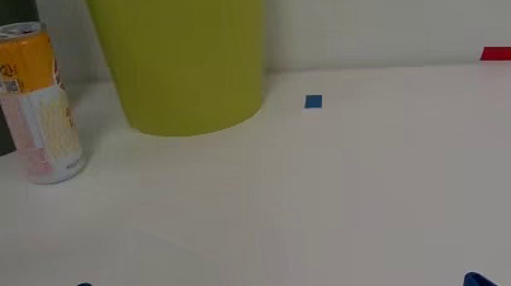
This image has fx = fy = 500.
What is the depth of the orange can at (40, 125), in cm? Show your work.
True size ≈ 13.9 cm
Edges: (9, 26), (58, 181)
Apparent size = √((58 - 9)² + (181 - 26)²) = 163 px
Depth = focal length × true size / apparent size = 500 × 13.9 / 163 = 42.6 cm
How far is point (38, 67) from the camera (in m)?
0.402
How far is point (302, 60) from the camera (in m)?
0.666
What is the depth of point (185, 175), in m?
0.442
